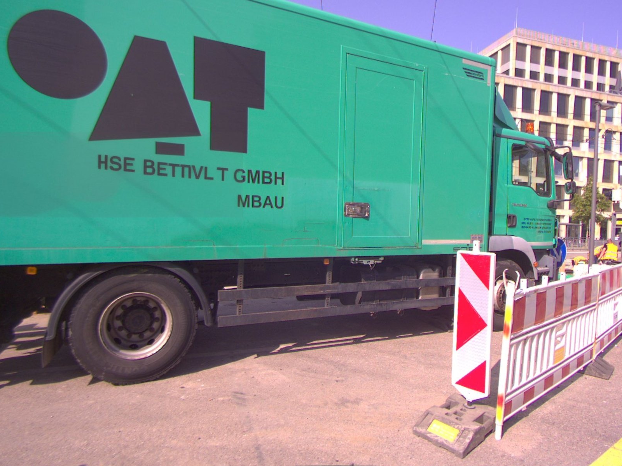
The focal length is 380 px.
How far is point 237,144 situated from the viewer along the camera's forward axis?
3.72 metres

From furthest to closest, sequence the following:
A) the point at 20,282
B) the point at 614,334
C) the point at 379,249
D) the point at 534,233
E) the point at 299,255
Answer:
the point at 534,233
the point at 614,334
the point at 379,249
the point at 299,255
the point at 20,282

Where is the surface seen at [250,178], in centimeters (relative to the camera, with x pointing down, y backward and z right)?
(-51, -381, -59)

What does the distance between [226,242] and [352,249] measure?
1378 millimetres

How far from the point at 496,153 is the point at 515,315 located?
3288 mm

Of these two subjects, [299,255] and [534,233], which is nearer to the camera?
[299,255]

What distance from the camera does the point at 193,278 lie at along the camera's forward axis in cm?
440

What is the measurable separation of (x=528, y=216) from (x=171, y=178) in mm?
4980

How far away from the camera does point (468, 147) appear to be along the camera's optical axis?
4.84 metres

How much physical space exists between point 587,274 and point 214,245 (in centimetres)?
1027

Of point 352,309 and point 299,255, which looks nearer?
point 299,255

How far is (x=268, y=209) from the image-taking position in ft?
12.7

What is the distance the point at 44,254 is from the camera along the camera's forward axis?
10.5ft

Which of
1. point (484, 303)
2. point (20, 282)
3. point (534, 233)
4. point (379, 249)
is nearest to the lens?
point (484, 303)

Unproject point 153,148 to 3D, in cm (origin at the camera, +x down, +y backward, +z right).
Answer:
(-70, -345, -136)

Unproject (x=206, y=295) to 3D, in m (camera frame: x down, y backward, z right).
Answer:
(0.67, -4.37, -1.16)

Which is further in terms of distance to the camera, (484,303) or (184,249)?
(184,249)

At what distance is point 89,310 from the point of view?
3.38 m

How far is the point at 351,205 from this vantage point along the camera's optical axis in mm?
4230

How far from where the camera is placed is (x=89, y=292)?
3.38 meters

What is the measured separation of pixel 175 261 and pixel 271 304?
1.01 m

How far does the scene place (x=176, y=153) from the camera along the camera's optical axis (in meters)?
3.53

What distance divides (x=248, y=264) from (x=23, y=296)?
1778mm
